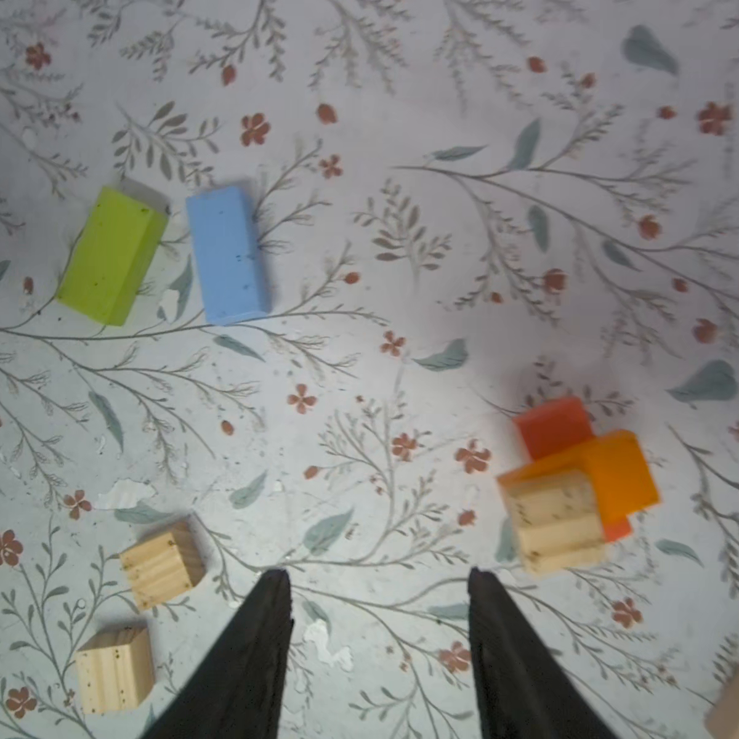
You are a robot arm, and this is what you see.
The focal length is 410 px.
Someone wants to drag the flecked tan block at pixel (114, 660) to the orange block at pixel (553, 427). Do they drag it right or left in the picture?
1) left 2) right
2)
Image-space vertical direction needed to move the orange block at pixel (553, 427) onto the flecked tan block at pixel (114, 660): up or down?
1) up 2) down
2)
